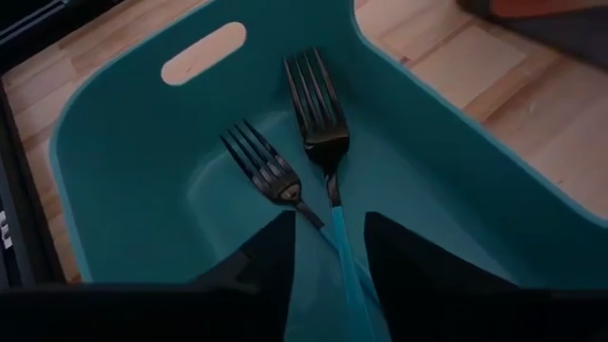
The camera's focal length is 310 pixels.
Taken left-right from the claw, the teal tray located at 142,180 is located 9.2 centimeters left.
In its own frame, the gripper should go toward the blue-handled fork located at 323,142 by 0.1 centimeters left and 1.7 centimeters up.
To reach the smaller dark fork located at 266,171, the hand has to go left.
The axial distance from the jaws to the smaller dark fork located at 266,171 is 6.6 centimeters.
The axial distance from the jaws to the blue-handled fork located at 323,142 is 5.6 centimeters.
